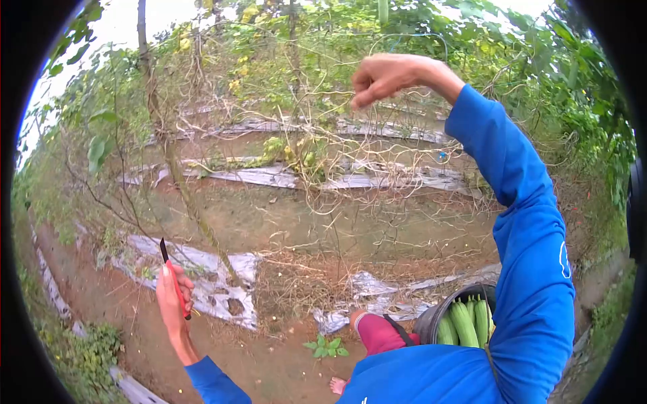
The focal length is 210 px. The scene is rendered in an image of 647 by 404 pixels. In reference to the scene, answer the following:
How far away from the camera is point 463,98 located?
0.19 metres

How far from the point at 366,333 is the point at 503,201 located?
637 millimetres

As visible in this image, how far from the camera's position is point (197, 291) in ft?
4.03

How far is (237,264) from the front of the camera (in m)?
1.44

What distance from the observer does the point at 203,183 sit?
85.02 inches

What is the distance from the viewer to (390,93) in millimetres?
245

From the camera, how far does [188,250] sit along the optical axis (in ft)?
5.05

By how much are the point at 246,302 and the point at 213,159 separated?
5.716 feet

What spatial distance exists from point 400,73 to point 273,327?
1.47 meters

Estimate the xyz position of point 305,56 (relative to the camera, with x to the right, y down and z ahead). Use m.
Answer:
(-0.193, -1.356, 1.426)

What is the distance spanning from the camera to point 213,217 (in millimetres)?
1943

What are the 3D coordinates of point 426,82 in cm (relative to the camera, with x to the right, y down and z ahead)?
(13.0, -17.0, 21.3)

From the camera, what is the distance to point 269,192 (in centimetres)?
216.9

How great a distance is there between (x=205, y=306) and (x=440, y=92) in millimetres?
1681

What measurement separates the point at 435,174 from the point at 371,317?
2333mm

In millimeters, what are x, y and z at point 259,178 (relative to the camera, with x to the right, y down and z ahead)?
(-790, -371, 2263)

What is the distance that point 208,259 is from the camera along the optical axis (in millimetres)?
1423
